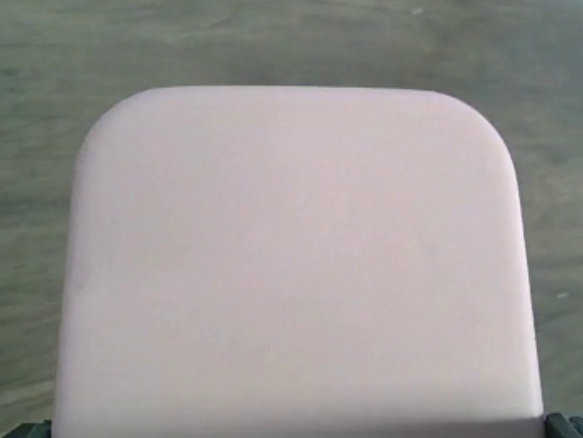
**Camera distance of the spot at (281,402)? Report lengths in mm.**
The spot at (281,402) has a depth from the camera of 87 millimeters.

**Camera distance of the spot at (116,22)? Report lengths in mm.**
The spot at (116,22) has a depth from the camera of 305 millimeters.

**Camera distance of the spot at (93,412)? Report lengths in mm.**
The spot at (93,412) has a depth from the camera of 84 millimeters.

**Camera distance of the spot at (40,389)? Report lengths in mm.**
The spot at (40,389) has a depth from the camera of 197 millimeters.

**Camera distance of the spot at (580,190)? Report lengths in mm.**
The spot at (580,190) has a depth from the camera of 445 millimeters.

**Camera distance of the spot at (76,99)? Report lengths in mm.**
The spot at (76,99) has a depth from the camera of 267 millimeters.

